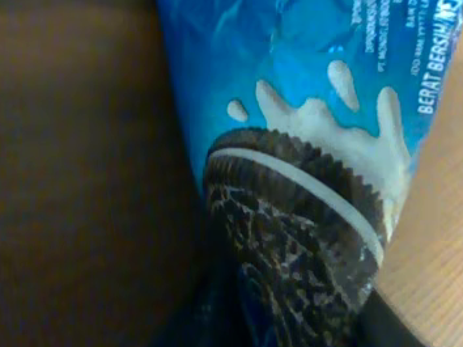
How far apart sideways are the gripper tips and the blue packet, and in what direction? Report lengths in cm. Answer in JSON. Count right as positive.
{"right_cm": 0.6}
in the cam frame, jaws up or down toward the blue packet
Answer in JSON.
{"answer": "up"}
